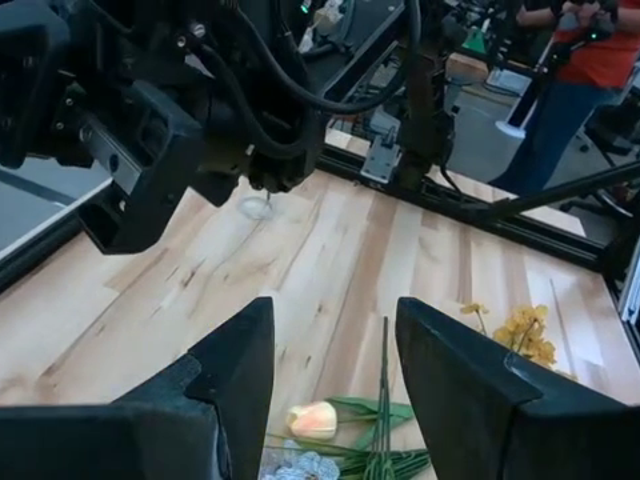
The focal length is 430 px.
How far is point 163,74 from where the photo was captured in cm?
19.0

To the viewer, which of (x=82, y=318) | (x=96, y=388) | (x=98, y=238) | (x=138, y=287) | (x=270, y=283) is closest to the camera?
(x=98, y=238)

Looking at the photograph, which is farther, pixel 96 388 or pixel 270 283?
pixel 270 283

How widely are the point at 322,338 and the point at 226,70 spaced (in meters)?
0.336

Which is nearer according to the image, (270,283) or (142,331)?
(142,331)

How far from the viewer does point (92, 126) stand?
158mm

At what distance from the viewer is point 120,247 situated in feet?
0.487

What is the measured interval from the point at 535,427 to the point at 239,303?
1.502ft

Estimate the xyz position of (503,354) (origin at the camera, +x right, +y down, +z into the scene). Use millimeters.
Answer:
(31, 20, 75)

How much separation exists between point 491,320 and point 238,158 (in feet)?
1.491

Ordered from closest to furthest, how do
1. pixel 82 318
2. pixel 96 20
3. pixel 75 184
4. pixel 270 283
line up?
1. pixel 96 20
2. pixel 82 318
3. pixel 270 283
4. pixel 75 184

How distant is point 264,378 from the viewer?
8.8cm

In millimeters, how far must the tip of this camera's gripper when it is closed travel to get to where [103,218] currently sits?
98

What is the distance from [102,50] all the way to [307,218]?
1.627 feet

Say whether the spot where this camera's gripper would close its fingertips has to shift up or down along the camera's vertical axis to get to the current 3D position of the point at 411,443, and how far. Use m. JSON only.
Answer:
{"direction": "down", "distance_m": 0.175}

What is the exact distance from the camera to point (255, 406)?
3.14 inches

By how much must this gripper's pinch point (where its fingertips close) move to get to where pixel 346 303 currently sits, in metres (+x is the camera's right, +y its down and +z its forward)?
(0.028, 0.059, 0.431)

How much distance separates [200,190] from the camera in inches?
11.31

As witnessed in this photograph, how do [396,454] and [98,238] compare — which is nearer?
[98,238]

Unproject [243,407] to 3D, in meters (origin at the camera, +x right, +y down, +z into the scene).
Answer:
(-0.013, 0.028, 0.070)

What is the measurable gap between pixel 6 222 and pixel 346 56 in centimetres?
187.1

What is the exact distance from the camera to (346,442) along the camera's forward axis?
15.60 inches

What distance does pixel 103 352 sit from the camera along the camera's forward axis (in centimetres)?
39.8

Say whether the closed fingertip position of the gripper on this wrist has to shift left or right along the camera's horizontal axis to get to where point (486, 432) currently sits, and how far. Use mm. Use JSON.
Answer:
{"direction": "right", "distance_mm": 21}

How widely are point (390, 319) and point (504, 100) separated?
4736 millimetres

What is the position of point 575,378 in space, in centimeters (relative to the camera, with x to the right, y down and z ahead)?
(31.4, 17.1, 54.5)

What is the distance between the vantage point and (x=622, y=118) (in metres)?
3.714
